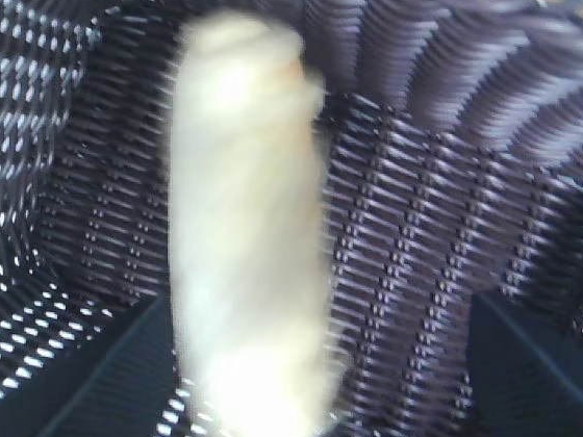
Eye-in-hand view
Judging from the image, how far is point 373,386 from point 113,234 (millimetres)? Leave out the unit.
144
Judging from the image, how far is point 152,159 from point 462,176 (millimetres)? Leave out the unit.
151
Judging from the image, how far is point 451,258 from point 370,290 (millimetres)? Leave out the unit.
42
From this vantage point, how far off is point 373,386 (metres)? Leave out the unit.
0.258
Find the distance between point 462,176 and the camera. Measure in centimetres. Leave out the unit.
25.7
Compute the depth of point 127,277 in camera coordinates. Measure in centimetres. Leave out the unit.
26.3
